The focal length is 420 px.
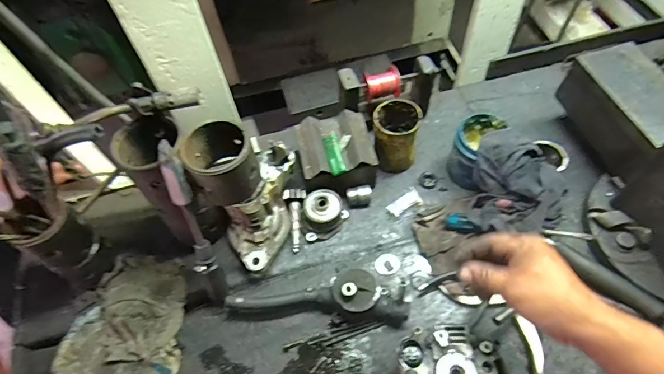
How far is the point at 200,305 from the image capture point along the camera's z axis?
0.662 metres

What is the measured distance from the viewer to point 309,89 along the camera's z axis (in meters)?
1.096

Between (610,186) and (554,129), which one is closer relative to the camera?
(610,186)

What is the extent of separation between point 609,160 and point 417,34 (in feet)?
2.357

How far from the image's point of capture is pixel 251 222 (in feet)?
2.099

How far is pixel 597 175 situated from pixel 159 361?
752 mm

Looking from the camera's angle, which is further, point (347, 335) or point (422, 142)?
point (422, 142)

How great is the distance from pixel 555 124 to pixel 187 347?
750 mm

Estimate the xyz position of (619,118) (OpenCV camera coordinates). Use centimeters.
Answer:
(42.7, -10.2, 62.3)

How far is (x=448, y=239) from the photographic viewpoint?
673mm

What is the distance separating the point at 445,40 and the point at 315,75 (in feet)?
1.383

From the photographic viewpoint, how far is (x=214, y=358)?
622mm

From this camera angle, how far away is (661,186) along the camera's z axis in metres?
0.572

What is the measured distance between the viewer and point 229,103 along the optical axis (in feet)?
2.934

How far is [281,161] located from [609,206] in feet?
1.737

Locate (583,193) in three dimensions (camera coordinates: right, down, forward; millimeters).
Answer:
(416, 11, 694)

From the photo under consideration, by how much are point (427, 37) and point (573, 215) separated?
74.6 centimetres

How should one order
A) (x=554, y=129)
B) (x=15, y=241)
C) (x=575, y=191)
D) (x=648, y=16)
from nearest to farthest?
(x=15, y=241) < (x=575, y=191) < (x=554, y=129) < (x=648, y=16)

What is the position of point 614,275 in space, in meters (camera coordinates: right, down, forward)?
(0.409, 0.128, 0.607)

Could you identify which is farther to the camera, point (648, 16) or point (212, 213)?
point (648, 16)

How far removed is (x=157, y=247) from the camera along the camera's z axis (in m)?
0.708

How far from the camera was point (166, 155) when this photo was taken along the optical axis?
1.635 feet

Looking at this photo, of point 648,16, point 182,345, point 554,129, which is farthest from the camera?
point 648,16
